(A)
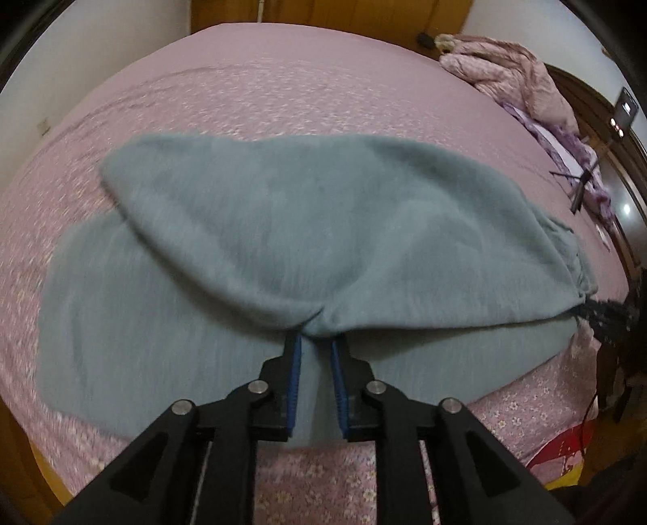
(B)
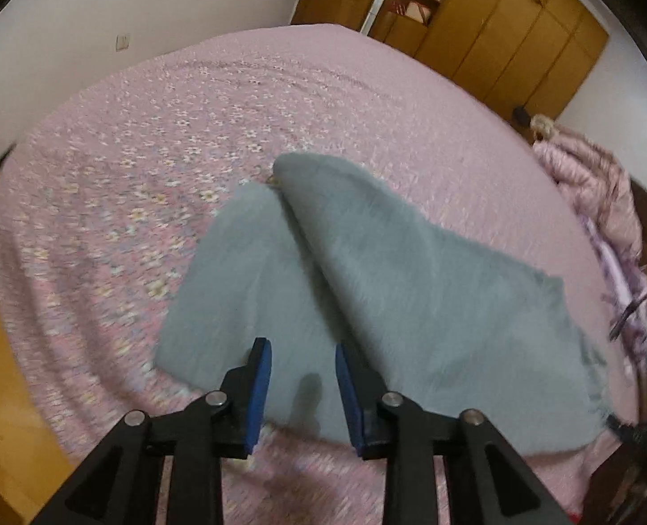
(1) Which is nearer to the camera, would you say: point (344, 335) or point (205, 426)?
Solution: Point (205, 426).
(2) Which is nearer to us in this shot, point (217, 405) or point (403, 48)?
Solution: Point (217, 405).
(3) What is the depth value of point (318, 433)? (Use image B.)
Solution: 5.2 inches.
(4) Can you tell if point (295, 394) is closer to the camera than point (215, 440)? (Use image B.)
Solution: No.
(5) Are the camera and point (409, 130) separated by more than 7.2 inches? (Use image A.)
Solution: Yes.
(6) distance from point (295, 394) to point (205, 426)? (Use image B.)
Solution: 3.2 inches.
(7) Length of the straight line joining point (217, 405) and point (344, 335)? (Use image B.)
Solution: 3.9 inches.
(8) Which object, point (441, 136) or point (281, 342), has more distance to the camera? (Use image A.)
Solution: Point (441, 136).
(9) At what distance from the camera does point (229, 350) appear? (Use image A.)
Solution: 4.7 inches.
